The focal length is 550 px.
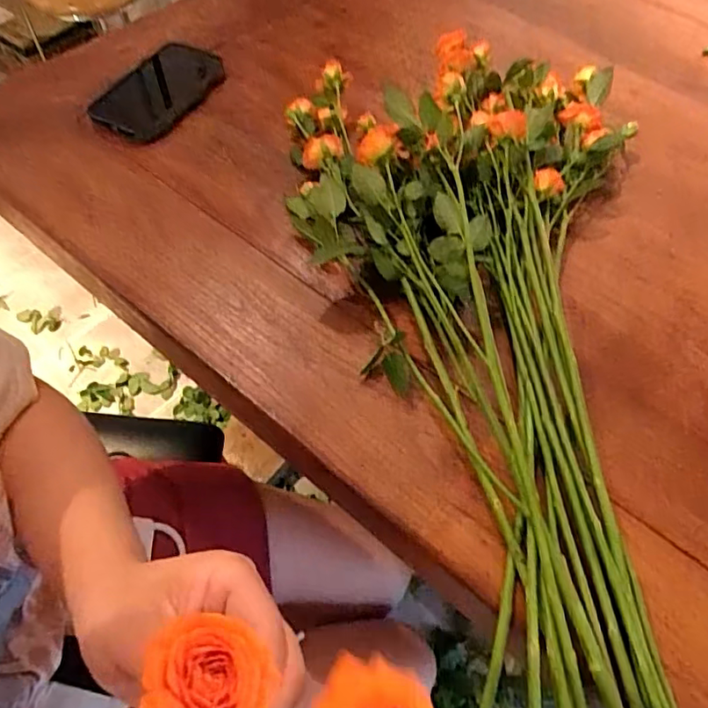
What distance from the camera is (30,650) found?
35.9cm

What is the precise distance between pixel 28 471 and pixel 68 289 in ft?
3.907

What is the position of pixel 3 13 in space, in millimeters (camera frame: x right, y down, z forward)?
(-932, -907, 1461)

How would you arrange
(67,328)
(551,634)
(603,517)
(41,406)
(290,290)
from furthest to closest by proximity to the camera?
1. (67,328)
2. (290,290)
3. (41,406)
4. (603,517)
5. (551,634)

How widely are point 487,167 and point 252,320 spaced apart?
232mm

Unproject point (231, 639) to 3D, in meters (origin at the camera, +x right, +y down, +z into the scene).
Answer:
(-0.039, 0.090, 0.173)

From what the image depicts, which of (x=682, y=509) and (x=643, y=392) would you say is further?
(x=643, y=392)

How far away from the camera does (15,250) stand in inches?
55.70

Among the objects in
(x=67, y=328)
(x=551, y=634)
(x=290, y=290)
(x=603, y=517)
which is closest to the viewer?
(x=551, y=634)

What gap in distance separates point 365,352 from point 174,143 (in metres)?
0.304

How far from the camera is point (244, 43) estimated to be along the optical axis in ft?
2.101

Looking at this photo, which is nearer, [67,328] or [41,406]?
[41,406]

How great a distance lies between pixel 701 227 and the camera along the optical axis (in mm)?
518

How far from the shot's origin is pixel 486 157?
0.451 m

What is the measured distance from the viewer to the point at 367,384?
1.348 ft

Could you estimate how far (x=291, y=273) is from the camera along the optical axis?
1.523ft

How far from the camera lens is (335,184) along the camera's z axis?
48.0 centimetres

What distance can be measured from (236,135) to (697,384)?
0.476 metres

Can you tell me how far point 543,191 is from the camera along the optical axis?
471 millimetres

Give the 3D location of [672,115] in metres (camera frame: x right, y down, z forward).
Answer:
(0.350, -0.262, 0.604)

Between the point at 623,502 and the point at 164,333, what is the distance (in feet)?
1.187

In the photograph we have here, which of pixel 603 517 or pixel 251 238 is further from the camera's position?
pixel 251 238

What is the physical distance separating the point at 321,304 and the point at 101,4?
113.3cm
